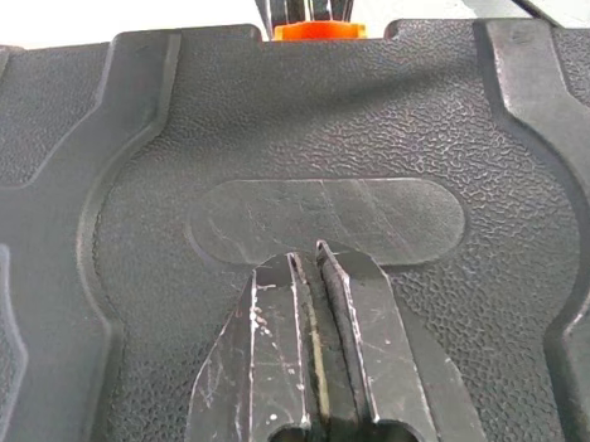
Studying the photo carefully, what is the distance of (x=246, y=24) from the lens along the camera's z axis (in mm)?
144

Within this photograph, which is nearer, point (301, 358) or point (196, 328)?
point (301, 358)

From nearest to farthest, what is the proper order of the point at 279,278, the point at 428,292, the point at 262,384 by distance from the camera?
the point at 262,384
the point at 279,278
the point at 428,292

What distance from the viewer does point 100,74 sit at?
136 millimetres

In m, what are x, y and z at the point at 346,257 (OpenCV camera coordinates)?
(0.009, 0.007, 0.091)

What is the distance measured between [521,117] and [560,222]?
30 millimetres

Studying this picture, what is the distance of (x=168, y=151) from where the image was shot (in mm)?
124

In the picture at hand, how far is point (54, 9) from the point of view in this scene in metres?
0.225

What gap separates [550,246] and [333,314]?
0.189 ft

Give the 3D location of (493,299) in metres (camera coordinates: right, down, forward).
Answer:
(0.040, 0.016, 0.103)

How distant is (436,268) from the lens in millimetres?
107

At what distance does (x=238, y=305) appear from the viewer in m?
0.077

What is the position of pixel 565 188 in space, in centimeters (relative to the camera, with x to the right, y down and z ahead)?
(6.1, -0.7, 11.7)

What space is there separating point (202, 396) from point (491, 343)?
0.199ft

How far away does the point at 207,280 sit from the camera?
4.16 inches

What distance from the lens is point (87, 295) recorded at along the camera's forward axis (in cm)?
10.0

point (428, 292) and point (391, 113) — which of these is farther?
point (391, 113)

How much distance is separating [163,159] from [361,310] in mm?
73

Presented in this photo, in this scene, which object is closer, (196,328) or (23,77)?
(196,328)

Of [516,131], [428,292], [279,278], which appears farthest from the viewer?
[516,131]

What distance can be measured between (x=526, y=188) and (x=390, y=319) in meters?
0.066

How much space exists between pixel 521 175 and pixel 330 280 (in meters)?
0.060

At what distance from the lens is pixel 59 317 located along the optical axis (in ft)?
0.319
